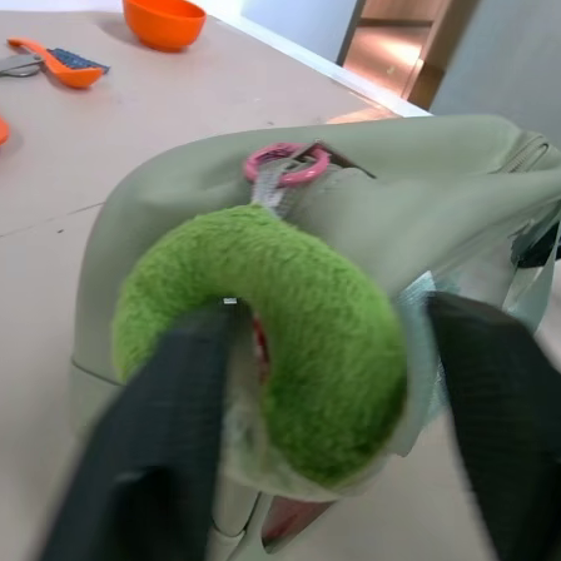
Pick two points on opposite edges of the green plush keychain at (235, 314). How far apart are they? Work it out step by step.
Physical span ≈ 6.4 cm
Opposite edges: (137, 262), (402, 403)
Span in the image = √((402 − 137)² + (403 − 262)²) = 300 px
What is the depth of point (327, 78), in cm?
75.4
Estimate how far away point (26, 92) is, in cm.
44.2
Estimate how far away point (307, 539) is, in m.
0.218
